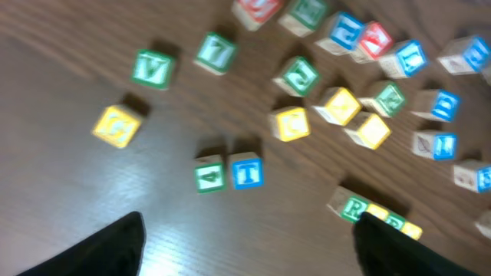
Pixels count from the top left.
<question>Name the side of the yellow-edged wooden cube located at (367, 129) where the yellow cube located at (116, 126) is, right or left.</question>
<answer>left</answer>
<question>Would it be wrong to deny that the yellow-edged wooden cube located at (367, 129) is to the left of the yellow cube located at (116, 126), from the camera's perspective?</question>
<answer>no</answer>
